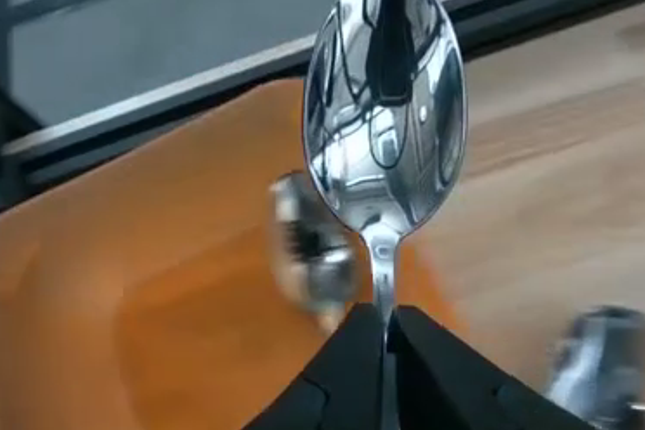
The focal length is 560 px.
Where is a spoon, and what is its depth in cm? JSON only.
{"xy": [387, 80], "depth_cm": 11.0}
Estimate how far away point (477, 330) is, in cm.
20.3
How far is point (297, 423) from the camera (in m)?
0.062
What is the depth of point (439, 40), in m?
0.110
